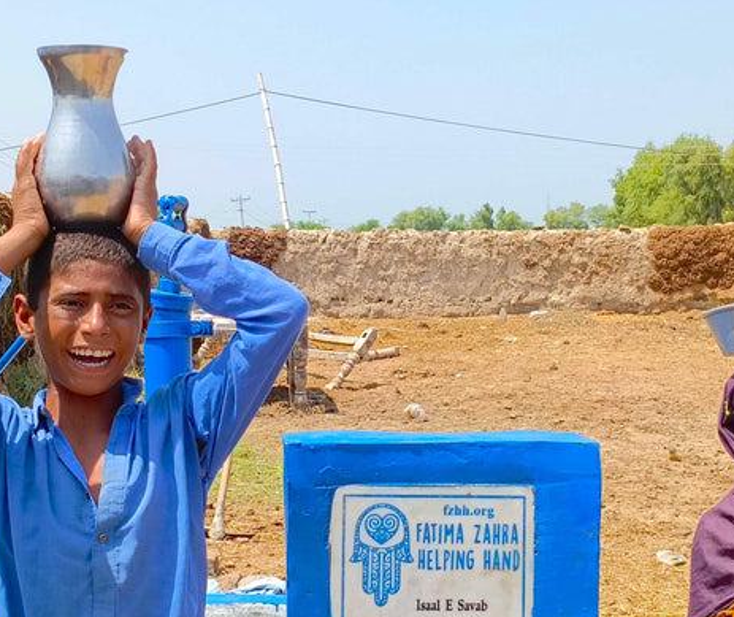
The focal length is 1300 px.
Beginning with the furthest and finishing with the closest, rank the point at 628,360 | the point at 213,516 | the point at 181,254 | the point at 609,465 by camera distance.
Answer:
the point at 628,360 → the point at 609,465 → the point at 213,516 → the point at 181,254

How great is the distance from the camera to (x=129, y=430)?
9.33ft

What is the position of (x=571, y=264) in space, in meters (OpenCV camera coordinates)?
(2.63, -0.57, 16.69)

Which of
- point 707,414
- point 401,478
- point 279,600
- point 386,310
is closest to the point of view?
point 401,478

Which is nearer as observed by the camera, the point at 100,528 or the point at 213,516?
the point at 100,528

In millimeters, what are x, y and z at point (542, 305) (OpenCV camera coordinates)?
(2282, -38, 16821)

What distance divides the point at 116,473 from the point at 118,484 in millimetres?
26

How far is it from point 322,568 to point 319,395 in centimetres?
849

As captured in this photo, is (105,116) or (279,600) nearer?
(105,116)

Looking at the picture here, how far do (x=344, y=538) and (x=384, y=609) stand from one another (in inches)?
8.2

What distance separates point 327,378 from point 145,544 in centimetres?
1029

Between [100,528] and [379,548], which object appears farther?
[379,548]

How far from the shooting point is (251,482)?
8407mm

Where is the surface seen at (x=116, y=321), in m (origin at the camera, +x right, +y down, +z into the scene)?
(-0.54, 0.03, 2.79)

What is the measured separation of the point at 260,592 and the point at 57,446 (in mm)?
2757

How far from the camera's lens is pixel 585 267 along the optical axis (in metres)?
16.6

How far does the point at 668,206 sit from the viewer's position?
36.5 m

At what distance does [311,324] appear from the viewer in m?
15.9

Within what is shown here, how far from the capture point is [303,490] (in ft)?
10.6

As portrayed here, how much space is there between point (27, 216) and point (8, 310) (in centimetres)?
619

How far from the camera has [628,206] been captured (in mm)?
40002

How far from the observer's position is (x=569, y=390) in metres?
11.6

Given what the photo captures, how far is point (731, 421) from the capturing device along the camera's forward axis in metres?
2.96
